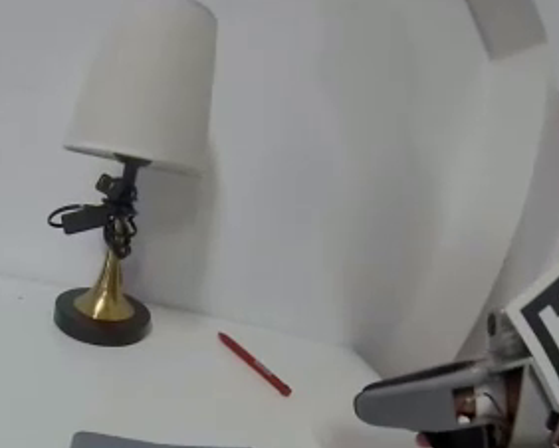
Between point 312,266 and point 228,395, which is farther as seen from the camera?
point 312,266

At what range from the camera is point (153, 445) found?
6.54 inches

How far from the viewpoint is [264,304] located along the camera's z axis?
21.42 inches

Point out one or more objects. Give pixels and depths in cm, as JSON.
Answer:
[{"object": "lamp", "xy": [113, 185], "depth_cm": 30.8}]

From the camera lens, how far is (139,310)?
0.37 meters

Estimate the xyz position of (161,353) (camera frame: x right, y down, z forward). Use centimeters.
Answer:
(-13.7, 15.5, 32.1)

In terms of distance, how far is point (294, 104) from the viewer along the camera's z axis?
0.52 m

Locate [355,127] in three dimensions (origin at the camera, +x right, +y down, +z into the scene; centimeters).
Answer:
(13.4, -16.6, 57.1)

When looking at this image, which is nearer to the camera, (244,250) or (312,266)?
(244,250)

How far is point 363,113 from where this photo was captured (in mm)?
574

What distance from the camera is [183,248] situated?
18.61 inches

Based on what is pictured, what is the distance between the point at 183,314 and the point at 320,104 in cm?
41.6

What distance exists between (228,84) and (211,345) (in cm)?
39.5

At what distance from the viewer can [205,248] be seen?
48.8 cm

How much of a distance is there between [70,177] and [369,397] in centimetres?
46.6

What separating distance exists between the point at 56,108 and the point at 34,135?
0.05 m

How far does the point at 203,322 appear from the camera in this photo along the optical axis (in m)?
0.46

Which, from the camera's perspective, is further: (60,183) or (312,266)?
(312,266)
